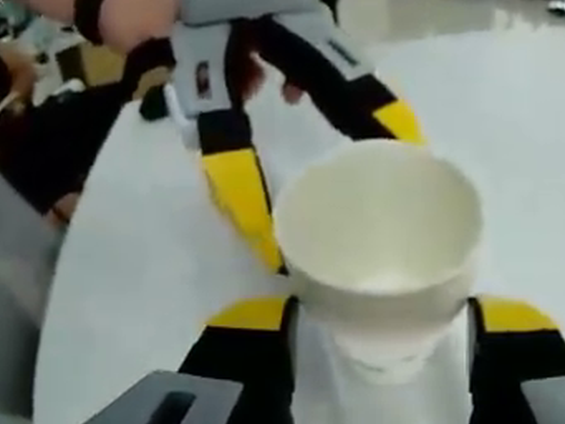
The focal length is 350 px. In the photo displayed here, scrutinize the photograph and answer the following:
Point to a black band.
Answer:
(93,9)

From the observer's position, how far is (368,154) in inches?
4.73

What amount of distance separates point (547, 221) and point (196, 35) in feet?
0.897

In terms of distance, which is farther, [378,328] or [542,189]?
[542,189]

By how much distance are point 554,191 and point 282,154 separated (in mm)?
260

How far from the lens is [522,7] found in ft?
10.589

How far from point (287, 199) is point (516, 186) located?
0.779 ft

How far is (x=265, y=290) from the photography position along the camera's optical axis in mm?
239

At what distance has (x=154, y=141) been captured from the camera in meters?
0.426

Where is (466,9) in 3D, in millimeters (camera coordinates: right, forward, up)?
(2141, 3300, 2446)

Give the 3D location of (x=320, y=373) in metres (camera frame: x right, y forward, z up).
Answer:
(0.016, 0.188, -0.094)

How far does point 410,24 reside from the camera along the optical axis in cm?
307.3

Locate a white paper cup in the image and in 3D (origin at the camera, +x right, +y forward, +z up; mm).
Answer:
[375, 222], at (33, 123, -4)

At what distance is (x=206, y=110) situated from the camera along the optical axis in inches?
5.64

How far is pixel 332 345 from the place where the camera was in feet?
0.654

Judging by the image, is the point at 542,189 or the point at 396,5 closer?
the point at 542,189

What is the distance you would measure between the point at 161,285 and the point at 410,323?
21.2 cm

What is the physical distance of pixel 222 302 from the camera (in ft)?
0.784

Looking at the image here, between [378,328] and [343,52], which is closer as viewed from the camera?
[378,328]
